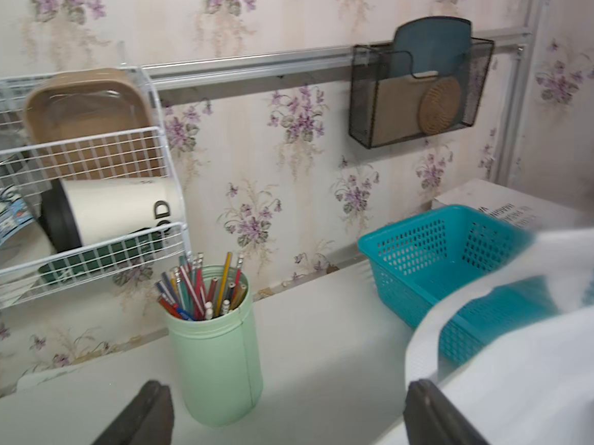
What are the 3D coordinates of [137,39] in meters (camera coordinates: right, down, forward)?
(-0.220, -0.236, 0.455)

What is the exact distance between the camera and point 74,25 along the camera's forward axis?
41.8cm

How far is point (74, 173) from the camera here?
1.212 ft

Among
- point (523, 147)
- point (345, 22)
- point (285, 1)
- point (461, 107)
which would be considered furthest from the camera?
point (523, 147)

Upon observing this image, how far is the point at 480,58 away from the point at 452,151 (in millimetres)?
238

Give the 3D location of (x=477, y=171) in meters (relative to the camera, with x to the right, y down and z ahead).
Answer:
(0.466, -0.125, 0.891)

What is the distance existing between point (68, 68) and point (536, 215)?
817mm

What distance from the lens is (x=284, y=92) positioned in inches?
22.83

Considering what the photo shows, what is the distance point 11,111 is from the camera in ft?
1.240

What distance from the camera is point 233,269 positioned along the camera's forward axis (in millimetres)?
450

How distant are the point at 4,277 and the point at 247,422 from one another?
12.14 inches

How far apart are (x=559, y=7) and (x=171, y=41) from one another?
78.9 centimetres

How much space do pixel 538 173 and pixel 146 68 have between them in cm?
88.1

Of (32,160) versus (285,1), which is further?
(285,1)

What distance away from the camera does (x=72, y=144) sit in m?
0.355

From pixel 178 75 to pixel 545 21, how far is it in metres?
0.790

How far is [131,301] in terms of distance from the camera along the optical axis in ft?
1.902

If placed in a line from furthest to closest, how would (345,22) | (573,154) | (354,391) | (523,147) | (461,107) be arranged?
(523,147), (573,154), (461,107), (345,22), (354,391)

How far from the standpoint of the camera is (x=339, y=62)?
1.816ft

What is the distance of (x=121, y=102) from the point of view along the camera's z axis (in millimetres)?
364

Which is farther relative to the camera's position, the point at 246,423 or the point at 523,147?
the point at 523,147

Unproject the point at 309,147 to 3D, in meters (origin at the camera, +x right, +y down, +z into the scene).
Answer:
(0.023, -0.133, 0.640)

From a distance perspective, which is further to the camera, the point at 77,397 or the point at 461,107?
the point at 461,107
